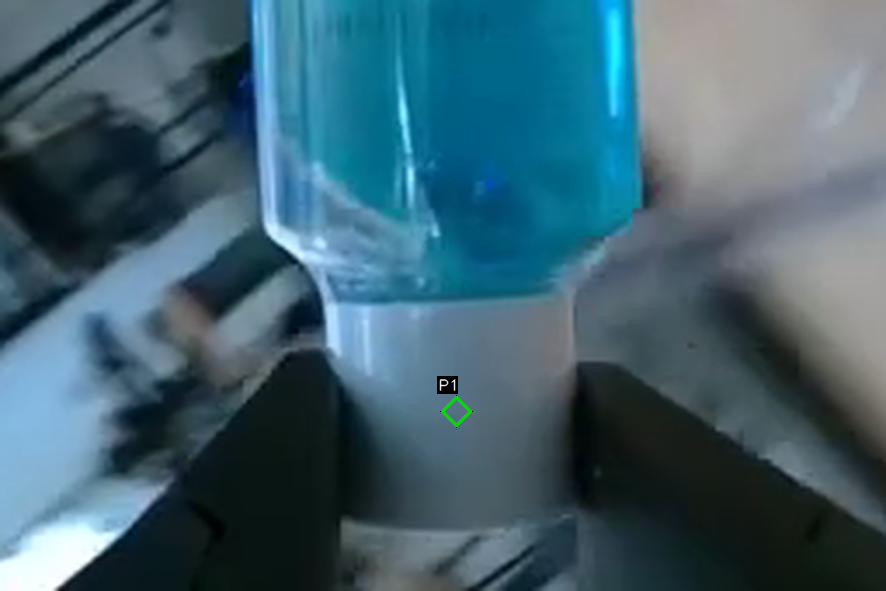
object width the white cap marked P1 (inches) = 0.7
